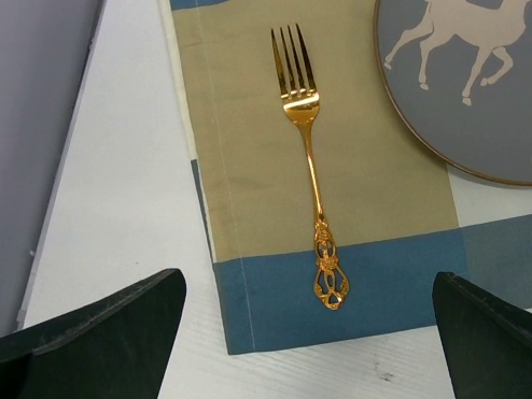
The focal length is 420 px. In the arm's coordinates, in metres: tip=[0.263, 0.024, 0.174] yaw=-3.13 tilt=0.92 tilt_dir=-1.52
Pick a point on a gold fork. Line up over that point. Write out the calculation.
Gold fork: pixel (307, 148)
Spot straight below the gripper: (328, 262)
Gap right in the image ≈ -0.015 m
Gap up in the image ≈ 0.082 m
Image right, in the arm's axes = (cos(yaw), sin(yaw)) = (cos(-3.13), sin(-3.13)) = (-1.000, -0.012)
Image up, in the arm's axes = (-sin(yaw), cos(yaw)) = (0.012, -1.000)
Move = gap right * image right + gap up * image up = -0.015 * (-1.000, -0.012) + 0.082 * (0.012, -1.000) = (0.016, -0.082) m
New position = tip + move = (0.263, 0.024) + (0.016, -0.082) = (0.279, -0.058) m
Length of the move = sqrt(0.016^2 + (-0.082)^2) = 0.084 m
Already lined up (within 0.02 m)? 0.084 >= 0.02, so no
